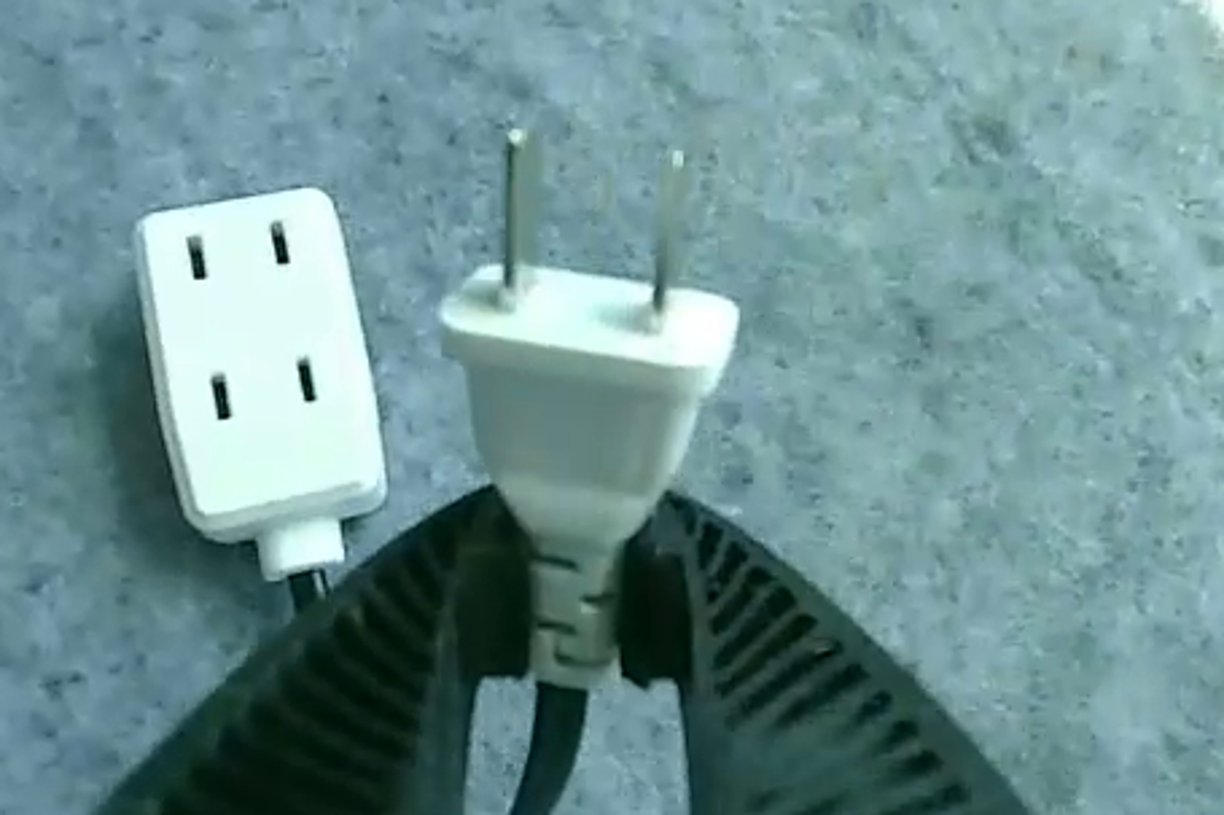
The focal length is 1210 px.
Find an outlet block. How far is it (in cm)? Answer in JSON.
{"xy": [251, 356], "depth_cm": 17.3}
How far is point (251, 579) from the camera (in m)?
0.180
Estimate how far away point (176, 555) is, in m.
0.179
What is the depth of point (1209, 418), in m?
0.215
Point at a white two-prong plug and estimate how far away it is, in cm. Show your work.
Position in the image: (585, 367)
Edges: (456, 360), (687, 447)
Size in pixels = √((687 - 456)² + (447 - 360)²) = 247 px
Physical size ≈ 2.1 cm
Distance from the camera = focal length · physical size / size in pixels = 1210 · 2.1 / 247 = 10.3 cm
